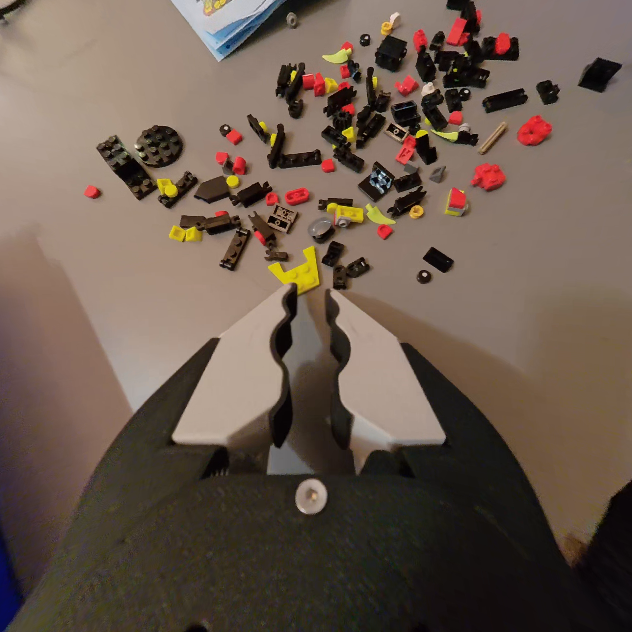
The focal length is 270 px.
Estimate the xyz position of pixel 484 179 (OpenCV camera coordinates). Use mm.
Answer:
(105, -85, 166)

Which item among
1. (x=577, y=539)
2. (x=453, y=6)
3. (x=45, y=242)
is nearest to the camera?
(x=577, y=539)

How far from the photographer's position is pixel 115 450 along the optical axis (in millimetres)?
62

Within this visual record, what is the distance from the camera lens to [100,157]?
189 mm

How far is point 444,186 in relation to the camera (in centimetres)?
17.3

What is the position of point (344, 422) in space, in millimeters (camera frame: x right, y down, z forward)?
(8, 29, 73)

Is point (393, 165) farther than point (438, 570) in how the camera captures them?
Yes

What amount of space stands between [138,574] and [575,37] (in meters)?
0.357

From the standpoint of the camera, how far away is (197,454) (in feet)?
0.200

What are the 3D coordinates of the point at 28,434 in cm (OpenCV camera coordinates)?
(-16.5, 6.8, 15.2)

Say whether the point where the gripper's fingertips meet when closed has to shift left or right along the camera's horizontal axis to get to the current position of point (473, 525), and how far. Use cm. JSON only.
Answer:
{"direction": "right", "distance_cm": 2.8}

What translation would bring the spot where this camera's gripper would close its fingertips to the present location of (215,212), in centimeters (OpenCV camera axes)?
(-6.7, -5.5, 2.4)

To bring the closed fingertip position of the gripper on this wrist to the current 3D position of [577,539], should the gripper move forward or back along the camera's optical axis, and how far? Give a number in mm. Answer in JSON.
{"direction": "back", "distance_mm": 23}

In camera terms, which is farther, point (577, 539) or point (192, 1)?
point (192, 1)

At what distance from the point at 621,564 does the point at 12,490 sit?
313mm

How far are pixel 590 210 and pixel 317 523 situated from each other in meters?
0.230

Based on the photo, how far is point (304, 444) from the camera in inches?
5.69

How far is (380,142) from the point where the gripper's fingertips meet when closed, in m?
0.118

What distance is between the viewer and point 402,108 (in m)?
0.182

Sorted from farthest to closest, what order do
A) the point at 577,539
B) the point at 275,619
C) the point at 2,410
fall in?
the point at 2,410
the point at 577,539
the point at 275,619

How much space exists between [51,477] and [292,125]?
26.2 centimetres

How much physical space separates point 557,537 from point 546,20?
338 mm

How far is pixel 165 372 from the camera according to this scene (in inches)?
6.14

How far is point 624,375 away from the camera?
0.471 feet

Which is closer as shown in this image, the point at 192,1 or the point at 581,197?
the point at 581,197

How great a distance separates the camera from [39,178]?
188 millimetres

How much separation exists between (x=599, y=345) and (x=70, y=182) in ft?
1.147
